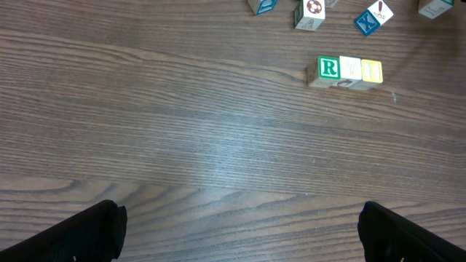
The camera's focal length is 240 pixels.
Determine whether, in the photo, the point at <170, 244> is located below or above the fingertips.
Below.
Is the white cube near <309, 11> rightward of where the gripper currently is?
Yep.
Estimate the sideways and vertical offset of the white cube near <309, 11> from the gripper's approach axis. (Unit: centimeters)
Right 9.9 cm, up 7.8 cm.
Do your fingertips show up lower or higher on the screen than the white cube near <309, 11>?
Lower.
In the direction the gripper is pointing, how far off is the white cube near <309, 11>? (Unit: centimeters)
27.3 cm.
